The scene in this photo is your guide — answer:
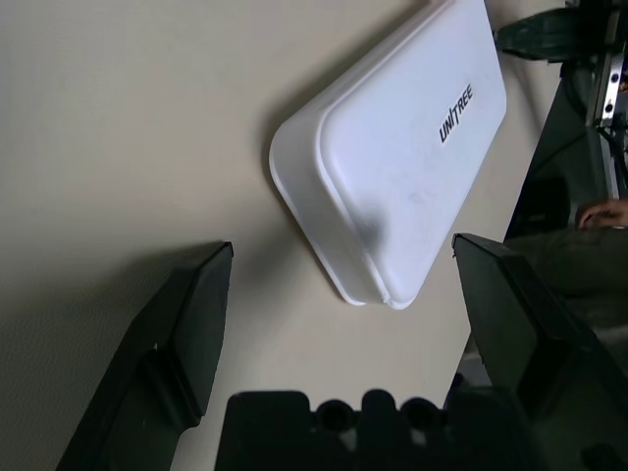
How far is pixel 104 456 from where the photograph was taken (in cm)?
6.1

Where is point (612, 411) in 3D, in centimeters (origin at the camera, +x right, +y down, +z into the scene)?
(5.0, 2.9, 6.5)

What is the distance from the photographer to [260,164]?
0.429 feet

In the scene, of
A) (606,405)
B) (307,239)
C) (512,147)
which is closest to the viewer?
(606,405)

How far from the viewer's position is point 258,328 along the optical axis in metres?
0.130

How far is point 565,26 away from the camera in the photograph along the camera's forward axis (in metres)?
0.293

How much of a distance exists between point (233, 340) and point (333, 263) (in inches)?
1.89

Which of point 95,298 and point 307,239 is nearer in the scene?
point 95,298

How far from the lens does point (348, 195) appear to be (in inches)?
5.00

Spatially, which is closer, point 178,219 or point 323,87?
point 178,219

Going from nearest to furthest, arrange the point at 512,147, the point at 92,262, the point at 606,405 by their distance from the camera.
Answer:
1. the point at 606,405
2. the point at 92,262
3. the point at 512,147

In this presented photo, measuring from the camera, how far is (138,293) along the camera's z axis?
0.104 metres

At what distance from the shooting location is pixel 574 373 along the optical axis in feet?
0.237

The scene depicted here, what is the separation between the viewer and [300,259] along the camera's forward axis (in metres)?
0.146

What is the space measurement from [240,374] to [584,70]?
35.3 centimetres

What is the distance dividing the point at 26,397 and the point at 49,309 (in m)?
0.019

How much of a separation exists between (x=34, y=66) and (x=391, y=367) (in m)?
0.178

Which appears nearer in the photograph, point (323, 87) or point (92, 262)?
point (92, 262)

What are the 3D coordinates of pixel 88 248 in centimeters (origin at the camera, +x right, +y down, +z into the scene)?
(-5.5, 0.2, 9.3)

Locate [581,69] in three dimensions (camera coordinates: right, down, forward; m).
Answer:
(0.215, -0.138, 0.311)

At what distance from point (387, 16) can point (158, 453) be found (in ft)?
0.682

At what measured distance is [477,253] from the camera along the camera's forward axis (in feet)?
0.355

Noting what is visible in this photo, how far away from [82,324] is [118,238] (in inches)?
0.87
